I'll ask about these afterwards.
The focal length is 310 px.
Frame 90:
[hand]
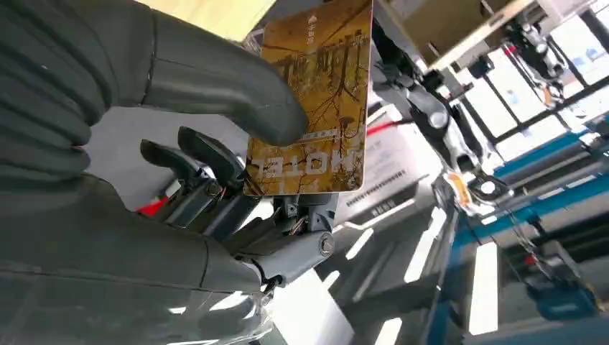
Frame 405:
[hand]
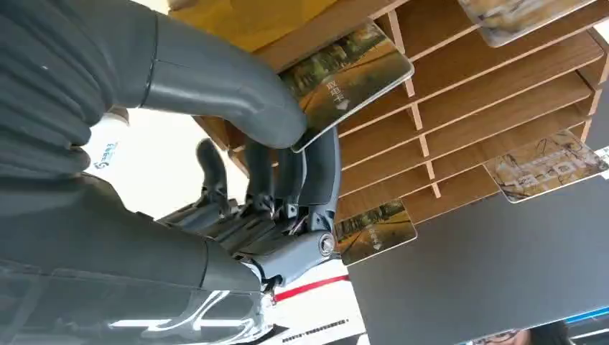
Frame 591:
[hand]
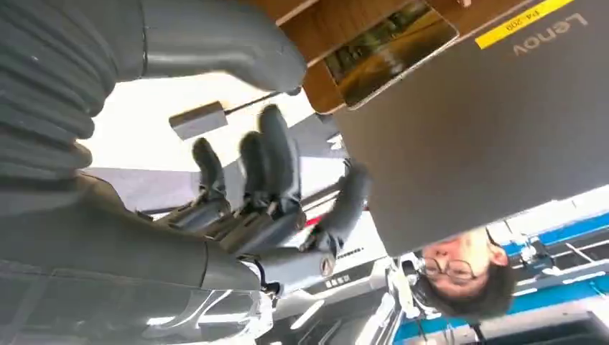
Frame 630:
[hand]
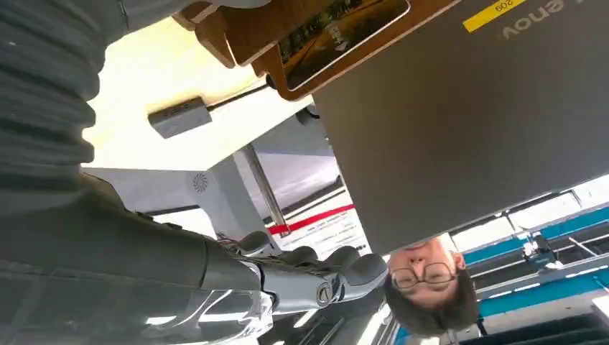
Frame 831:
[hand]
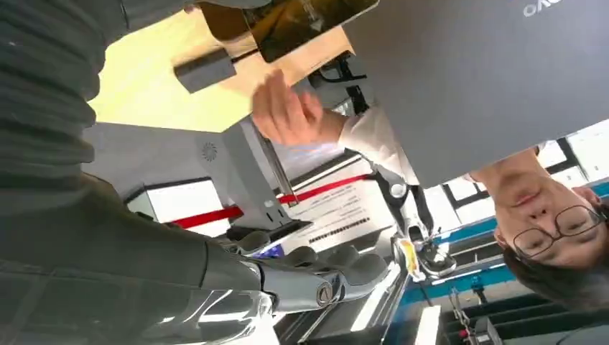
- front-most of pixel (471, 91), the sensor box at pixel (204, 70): pixel (471, 91)
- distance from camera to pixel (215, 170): 4.9 feet
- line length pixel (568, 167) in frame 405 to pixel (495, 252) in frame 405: 0.5 feet
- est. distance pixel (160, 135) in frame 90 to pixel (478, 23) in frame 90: 8.1 feet
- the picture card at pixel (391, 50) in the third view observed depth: 0.5 feet
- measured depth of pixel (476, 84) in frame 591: 0.9 feet
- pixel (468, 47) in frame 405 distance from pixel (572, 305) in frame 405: 0.8 feet
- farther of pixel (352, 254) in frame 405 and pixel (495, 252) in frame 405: pixel (495, 252) in frame 405
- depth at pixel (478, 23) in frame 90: 7.3 feet
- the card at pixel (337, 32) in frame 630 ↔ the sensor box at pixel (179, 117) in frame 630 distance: 1.0 feet
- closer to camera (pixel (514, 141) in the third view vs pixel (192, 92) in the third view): pixel (514, 141) in the third view
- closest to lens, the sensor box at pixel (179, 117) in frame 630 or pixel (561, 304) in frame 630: the sensor box at pixel (179, 117) in frame 630
